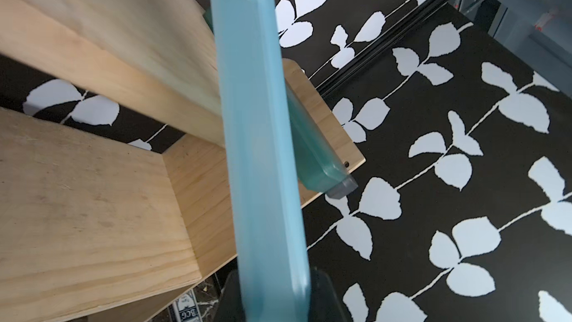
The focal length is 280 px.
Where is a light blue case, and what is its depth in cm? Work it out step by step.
Location: (263, 181)
Edges: (222, 112), (286, 105)
Size in the image = √((286 - 222)² + (112 - 105)²) = 64 px
Real size ≈ 1.9 cm
Distance from the camera = focal length · real size / size in the image = 280 · 1.9 / 64 = 8.3 cm
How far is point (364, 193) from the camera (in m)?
0.740
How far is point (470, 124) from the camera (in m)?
0.692
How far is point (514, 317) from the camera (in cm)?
56.5
